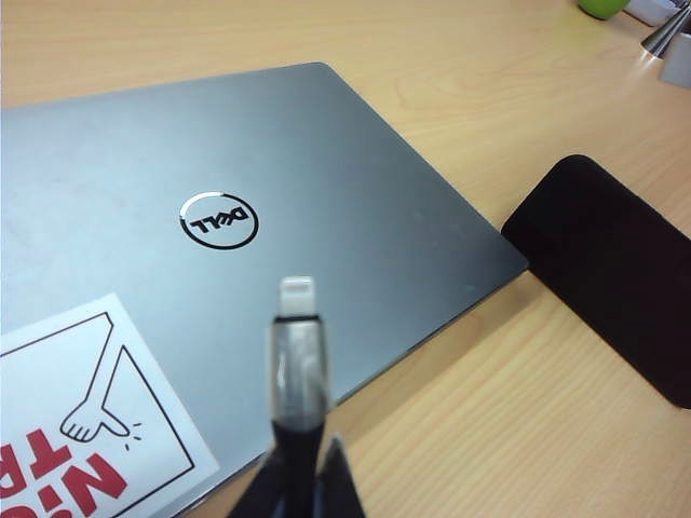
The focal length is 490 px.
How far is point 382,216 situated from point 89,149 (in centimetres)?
16.7

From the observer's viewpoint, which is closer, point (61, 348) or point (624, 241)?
point (61, 348)

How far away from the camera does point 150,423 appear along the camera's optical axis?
0.190 meters

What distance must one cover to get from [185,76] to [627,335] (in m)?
0.353

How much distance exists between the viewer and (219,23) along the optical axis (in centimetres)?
42.3

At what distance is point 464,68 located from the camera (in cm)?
51.1

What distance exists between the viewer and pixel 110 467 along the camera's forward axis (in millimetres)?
177

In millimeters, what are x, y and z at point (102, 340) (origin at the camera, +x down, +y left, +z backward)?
(33, 104, -203)

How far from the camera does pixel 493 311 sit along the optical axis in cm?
31.0

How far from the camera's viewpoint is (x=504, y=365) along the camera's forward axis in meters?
0.286

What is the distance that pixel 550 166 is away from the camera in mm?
441

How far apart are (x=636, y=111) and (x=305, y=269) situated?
0.510 meters

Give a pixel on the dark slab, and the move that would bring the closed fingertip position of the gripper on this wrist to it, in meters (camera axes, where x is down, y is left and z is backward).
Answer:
(610, 270), offset (-0.032, -0.166, -0.207)

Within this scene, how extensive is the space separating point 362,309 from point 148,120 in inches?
6.68

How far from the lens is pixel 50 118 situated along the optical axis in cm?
26.8

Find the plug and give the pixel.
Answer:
(297,294)

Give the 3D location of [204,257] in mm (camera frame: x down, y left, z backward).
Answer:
(-1, 75, -244)

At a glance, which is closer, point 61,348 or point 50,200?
point 61,348

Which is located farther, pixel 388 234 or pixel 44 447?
pixel 388 234
